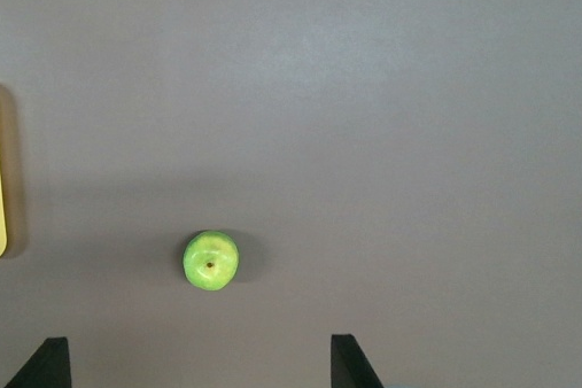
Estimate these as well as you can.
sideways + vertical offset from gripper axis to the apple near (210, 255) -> 1.1 cm left, then 8.9 cm down
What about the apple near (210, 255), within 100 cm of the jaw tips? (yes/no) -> yes
